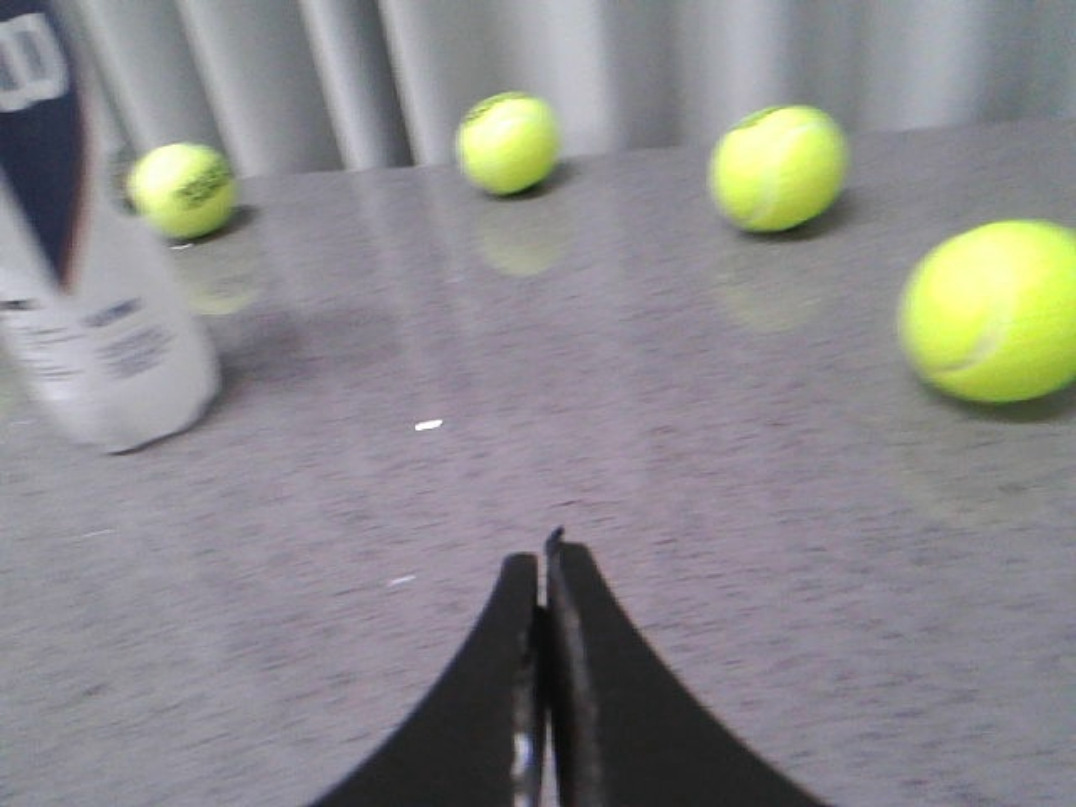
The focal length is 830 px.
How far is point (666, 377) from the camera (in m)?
0.373
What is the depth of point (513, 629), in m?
0.089
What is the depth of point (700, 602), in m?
0.267
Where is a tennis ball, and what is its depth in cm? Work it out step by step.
Pixel: (779, 167)
Endpoints: (710, 168), (844, 168)
Size in the image = 844 - 710 = 134 px
Real size ≈ 7.1 cm
Distance = focal length × real size / size in the image = 830 × 7.1 / 134 = 44.0 cm
